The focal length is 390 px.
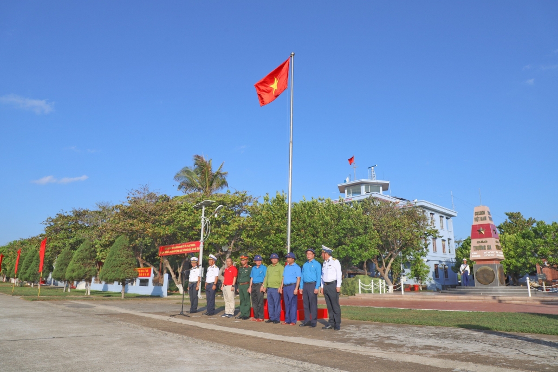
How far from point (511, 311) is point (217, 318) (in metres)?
10.1

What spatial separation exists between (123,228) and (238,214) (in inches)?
345

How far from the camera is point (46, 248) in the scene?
41.5m

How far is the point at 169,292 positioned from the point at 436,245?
98.7 ft

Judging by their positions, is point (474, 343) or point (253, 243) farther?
point (253, 243)

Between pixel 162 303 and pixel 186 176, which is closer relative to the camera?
pixel 162 303

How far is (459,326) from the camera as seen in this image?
8.36 meters

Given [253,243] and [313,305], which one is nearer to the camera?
[313,305]

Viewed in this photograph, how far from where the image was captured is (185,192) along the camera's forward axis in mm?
34469

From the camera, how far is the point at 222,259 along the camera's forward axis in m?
33.0

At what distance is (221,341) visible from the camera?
256 inches

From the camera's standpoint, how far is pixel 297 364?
477 cm

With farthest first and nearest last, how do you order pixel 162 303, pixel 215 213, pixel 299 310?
pixel 215 213 > pixel 162 303 > pixel 299 310

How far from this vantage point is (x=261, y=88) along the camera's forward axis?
15531mm

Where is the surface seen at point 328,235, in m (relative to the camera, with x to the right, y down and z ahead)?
(3.63, 3.61, 28.38)

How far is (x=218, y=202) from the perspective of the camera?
99.6 feet

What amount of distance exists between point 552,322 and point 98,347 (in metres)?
9.44

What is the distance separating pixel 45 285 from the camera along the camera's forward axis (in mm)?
56969

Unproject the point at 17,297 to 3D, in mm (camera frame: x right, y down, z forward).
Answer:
(-14483, 6141, 21438)

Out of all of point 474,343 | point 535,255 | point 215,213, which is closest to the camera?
point 474,343

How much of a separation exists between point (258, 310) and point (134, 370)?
591 cm

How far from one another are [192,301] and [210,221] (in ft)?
56.0

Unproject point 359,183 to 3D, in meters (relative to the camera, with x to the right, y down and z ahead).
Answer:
(10.92, -0.37, 52.62)
